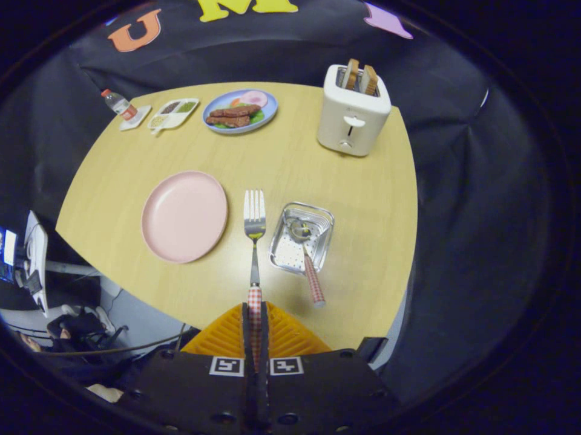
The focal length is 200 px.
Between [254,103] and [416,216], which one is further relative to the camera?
[254,103]

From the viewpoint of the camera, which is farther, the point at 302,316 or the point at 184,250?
the point at 184,250

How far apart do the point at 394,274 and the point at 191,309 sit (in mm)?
401

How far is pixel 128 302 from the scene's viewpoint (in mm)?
1105

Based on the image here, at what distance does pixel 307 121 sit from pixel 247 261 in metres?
0.41

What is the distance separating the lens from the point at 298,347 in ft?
0.25

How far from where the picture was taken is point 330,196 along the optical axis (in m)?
0.38

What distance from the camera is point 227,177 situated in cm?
39.1

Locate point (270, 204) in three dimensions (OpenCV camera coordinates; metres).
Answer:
(-0.038, -0.029, 0.372)

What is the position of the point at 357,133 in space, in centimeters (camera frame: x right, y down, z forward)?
(13.1, -17.9, 31.9)

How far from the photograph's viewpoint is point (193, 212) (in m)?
0.36

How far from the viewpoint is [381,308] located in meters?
0.30

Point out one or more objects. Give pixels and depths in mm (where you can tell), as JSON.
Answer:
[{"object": "metal cutlery holder", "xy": [287, 256], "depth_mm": 331}, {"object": "fork", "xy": [254, 223]}, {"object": "wooden table", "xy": [292, 169], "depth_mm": 395}, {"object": "divided dish", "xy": [173, 113], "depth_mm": 438}, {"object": "empty pink plate", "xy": [184, 215], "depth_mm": 359}, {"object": "toaster", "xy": [351, 115], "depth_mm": 276}]

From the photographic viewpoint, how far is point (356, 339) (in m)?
0.28

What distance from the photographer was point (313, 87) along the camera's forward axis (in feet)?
1.56

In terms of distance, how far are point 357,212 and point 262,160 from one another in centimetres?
23.3

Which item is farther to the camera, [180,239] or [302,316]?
[180,239]

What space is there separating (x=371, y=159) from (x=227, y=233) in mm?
363
